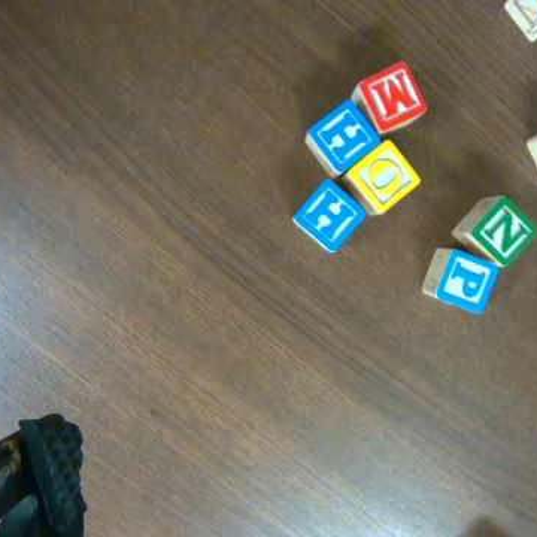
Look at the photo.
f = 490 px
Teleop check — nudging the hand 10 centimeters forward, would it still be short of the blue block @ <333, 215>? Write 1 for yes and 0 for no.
1
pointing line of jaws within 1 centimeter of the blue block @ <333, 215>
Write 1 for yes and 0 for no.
0
